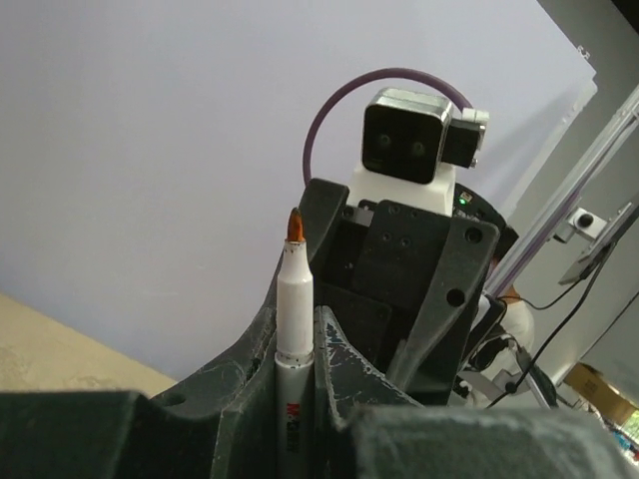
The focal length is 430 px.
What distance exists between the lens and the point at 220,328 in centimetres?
76.0

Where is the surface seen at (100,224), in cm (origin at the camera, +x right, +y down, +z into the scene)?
(-34.7, -2.4, 68.0)

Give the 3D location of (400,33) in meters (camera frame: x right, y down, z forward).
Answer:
(0.132, -0.334, 0.697)

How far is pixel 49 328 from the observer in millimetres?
636

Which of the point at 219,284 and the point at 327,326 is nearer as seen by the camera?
the point at 327,326

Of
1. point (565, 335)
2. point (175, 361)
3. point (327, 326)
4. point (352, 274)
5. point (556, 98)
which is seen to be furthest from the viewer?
point (565, 335)

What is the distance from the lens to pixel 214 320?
0.754m

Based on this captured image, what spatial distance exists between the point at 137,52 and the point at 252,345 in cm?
65.3

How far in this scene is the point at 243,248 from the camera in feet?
2.397

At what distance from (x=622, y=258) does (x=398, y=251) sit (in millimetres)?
3358

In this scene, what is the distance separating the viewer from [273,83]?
672 mm

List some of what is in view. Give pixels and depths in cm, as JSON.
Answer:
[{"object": "orange-tipped pen", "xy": [295, 300], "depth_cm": 9.9}]

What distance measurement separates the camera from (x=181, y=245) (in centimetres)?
71.1

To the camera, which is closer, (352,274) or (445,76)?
(352,274)

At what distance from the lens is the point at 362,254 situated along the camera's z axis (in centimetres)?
21.5

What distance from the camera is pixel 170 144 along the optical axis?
2.190ft

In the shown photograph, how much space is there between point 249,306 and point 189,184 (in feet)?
0.770

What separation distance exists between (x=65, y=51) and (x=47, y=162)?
0.162 meters
